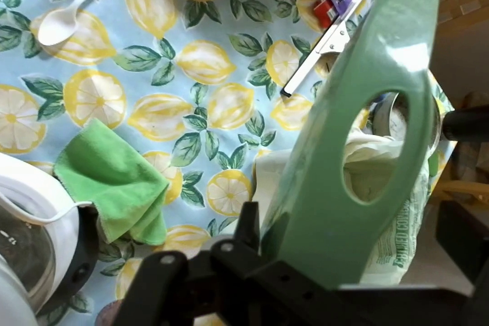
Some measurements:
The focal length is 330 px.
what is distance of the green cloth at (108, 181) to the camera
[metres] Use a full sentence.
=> The distance between the lens and the green cloth at (108, 181) is 0.418 metres.
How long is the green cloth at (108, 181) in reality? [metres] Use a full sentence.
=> The longest visible dimension of the green cloth at (108, 181) is 0.169 metres.
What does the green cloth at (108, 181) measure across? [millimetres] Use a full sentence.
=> In reality, the green cloth at (108, 181) is 88 millimetres wide.
